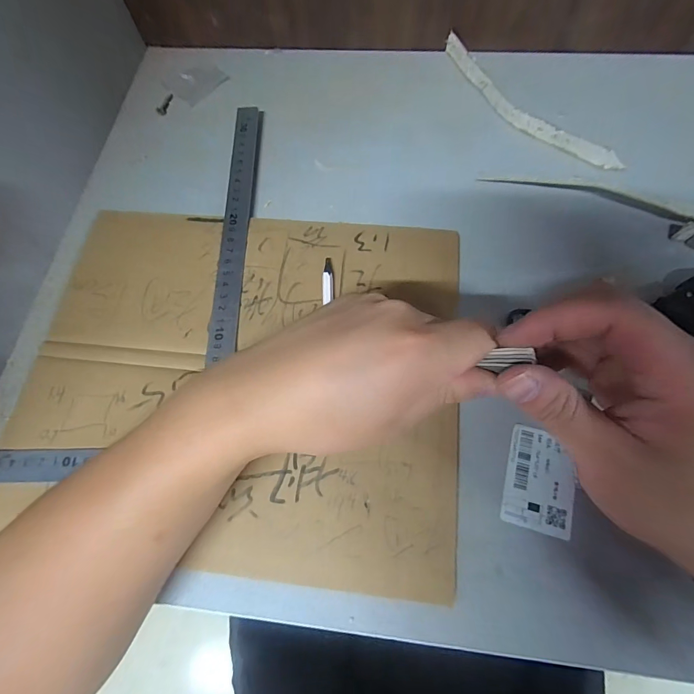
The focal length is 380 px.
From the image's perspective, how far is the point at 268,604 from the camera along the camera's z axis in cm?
21.8

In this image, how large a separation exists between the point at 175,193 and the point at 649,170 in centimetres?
39.9

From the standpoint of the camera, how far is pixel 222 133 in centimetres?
34.5

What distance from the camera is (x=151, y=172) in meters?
0.341

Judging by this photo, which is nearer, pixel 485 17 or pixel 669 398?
pixel 669 398

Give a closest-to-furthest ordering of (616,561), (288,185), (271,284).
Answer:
(616,561)
(271,284)
(288,185)

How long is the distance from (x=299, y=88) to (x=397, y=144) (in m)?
0.122

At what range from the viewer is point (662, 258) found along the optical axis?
0.287m

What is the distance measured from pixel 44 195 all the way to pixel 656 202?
0.467m

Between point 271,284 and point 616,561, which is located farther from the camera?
point 271,284

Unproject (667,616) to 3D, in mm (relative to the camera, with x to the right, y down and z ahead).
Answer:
(173, 146, 206)

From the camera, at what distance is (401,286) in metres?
0.280

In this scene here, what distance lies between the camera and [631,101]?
0.353 m

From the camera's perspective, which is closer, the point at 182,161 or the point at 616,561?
the point at 616,561

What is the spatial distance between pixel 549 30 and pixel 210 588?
20.84 inches

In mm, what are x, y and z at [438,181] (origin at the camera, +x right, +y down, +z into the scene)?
(78, -141, 323)

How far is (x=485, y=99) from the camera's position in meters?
0.351

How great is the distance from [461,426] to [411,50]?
375 mm

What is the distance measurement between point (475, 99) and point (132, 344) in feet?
1.198

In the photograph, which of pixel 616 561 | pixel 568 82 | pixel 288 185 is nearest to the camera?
pixel 616 561

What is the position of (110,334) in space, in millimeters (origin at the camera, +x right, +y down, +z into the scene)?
(-173, -9, 278)

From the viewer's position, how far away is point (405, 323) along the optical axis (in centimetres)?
16.4

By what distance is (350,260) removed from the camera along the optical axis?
290mm
